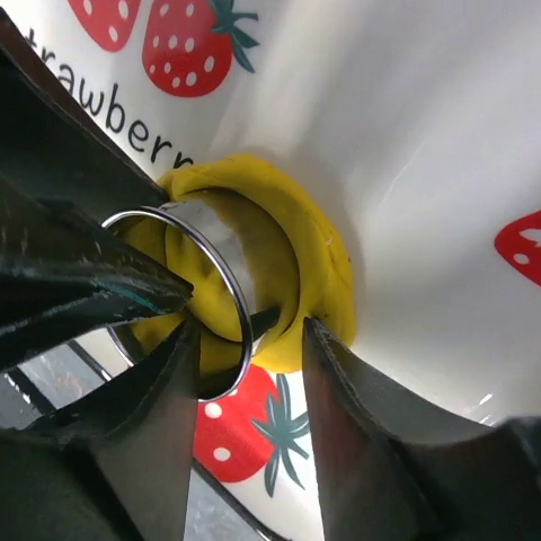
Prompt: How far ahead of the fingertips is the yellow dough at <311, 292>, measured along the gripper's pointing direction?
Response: Approx. 8 mm.

